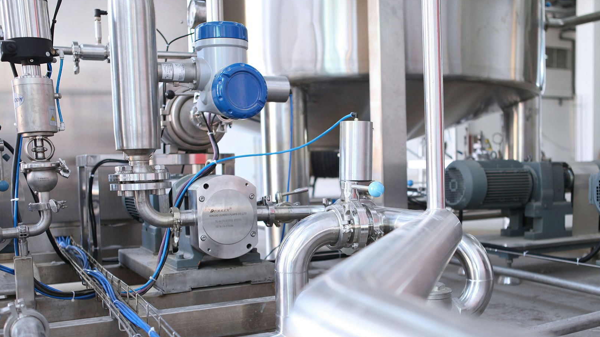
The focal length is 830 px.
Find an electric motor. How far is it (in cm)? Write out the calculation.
Pixel: (488, 184)
Edge pixels: (444, 185), (533, 183)
Size in pixels = √((533 − 444)² + (185 − 183)²) = 89 px
Actual size ≈ 35.7 cm
Distance from the camera = focal length × actual size ÷ size in pixels = 830 × 35.7 ÷ 89 = 332.9 cm
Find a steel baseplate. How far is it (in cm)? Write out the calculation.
Pixel: (199, 273)
Edge pixels: (119, 261), (274, 276)
Size in pixels = √((274 − 119)² + (276 − 261)²) = 156 px
Actual size ≈ 42.4 cm
Distance from the camera = focal length × actual size ÷ size in pixels = 830 × 42.4 ÷ 156 = 225.6 cm
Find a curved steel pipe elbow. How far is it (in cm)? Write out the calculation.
Pixel: (300, 258)
Edge pixels: (278, 331), (325, 211)
Size in pixels = √((325 − 278)² + (331 − 211)²) = 129 px
Actual size ≈ 28.8 cm
Distance from the camera = focal length × actual size ÷ size in pixels = 830 × 28.8 ÷ 129 = 185.3 cm
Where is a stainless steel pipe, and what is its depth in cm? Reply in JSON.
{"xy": [134, 68], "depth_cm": 191.4}
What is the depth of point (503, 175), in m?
3.348
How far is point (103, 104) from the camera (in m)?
3.061
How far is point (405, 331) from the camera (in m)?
0.871
